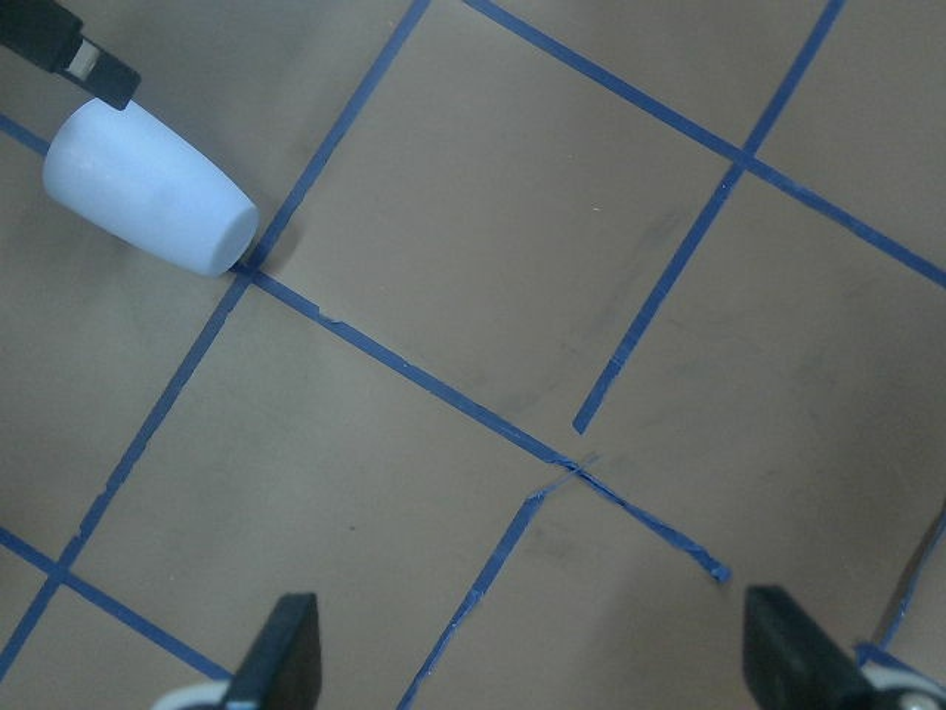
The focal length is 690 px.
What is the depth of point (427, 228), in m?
0.464
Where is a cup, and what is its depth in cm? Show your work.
Position in the image: (120, 169)
Edges: (122, 238), (182, 140)
Size in the image = sqrt((182 - 122)^2 + (238 - 140)^2) = 115 px
Physical size ≈ 7.0 cm
Distance from the camera = focal length * physical size / size in the image = 690 * 7.0 / 115 = 42.0 cm
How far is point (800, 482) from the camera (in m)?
0.455
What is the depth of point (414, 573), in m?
0.456
